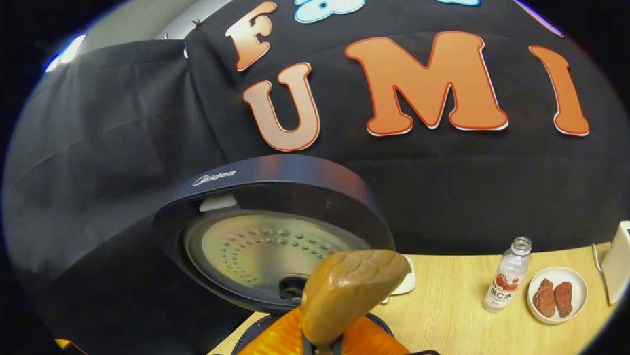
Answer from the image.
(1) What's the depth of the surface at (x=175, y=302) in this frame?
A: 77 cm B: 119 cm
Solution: A
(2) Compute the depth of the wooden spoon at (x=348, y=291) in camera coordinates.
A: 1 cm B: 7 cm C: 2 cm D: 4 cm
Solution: B
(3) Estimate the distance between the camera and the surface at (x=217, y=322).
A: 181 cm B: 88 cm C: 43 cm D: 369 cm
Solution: B
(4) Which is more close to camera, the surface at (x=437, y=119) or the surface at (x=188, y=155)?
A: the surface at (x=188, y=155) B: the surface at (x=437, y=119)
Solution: B
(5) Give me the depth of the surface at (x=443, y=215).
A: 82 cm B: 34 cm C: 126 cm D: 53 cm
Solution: D
